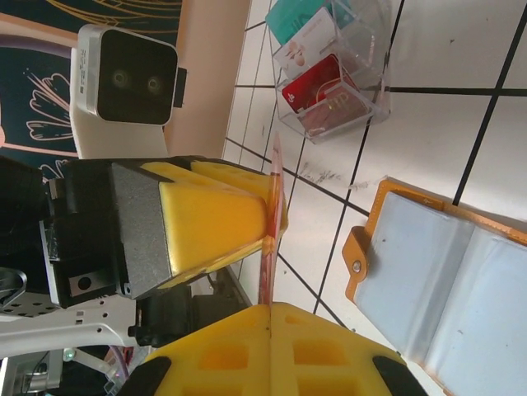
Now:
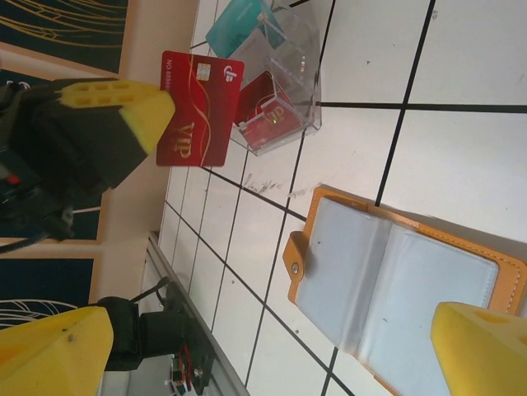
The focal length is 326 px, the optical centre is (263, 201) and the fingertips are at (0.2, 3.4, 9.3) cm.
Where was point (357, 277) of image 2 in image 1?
[429, 282]
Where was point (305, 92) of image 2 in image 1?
[374, 76]
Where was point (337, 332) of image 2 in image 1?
[402, 337]
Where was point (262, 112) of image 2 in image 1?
[324, 99]
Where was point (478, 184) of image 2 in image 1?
out of view
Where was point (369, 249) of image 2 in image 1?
[445, 253]
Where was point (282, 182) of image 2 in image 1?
[342, 173]
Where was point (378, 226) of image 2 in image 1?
[457, 228]
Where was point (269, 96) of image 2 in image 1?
[334, 81]
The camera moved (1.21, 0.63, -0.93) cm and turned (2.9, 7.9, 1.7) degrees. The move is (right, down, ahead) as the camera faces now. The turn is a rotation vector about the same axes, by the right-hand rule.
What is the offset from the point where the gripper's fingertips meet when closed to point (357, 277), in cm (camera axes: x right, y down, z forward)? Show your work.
Same point in image 1: (429, 282)
Lens distortion: small
Corrected for the turn = (429, 282) rotated by (-2.9, -7.9, -1.7) degrees = (380, 290)
Disparity in x = 380 - 357 = 23 px
Pixels from centre = 380 - 263 = 117 px
Depth = (focal length * move right - pixels from centre * move ahead) / disparity = (326 * 1.21 - 117 * (-0.93)) / 23 = (394.46 - (-108.81)) / 23 = 503.27 / 23 = 21.9 cm
Right of the camera = (x - centre x) * depth / focal length = (357 - 263) * 21.9 / 326 = 6.3 cm
Down from the camera = (y - centre y) * depth / focal length = (277 - 201) * 21.9 / 326 = 5.1 cm
From the fingertips = (right, down, depth) - fingertips = (6.3, 5.1, 21.9) - (0.2, 3.4, 9.3) = (6.1, 1.7, 12.6) cm
Between the fingers? no
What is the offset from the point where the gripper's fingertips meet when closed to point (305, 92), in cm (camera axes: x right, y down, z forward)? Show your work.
Same point in image 1: (374, 76)
Lens distortion: small
Corrected for the turn = (374, 76) rotated by (-2.9, -7.9, -1.7) degrees = (321, 96)
Disparity in x = 321 - 305 = 16 px
Pixels from centre = 321 - 263 = 58 px
Depth = (focal length * move right - pixels from centre * move ahead) / disparity = (326 * 1.21 - 58 * (-0.93)) / 16 = (394.46 - (-53.94)) / 16 = 448.4 / 16 = 28.0 cm
Right of the camera = (x - centre x) * depth / focal length = (305 - 263) * 28.0 / 326 = 3.6 cm
Down from the camera = (y - centre y) * depth / focal length = (92 - 201) * 28.0 / 326 = -9.4 cm
From the fingertips = (right, down, depth) - fingertips = (3.6, -9.4, 28.0) - (0.2, 3.4, 9.3) = (3.4, -12.8, 18.7) cm
Between the fingers? no
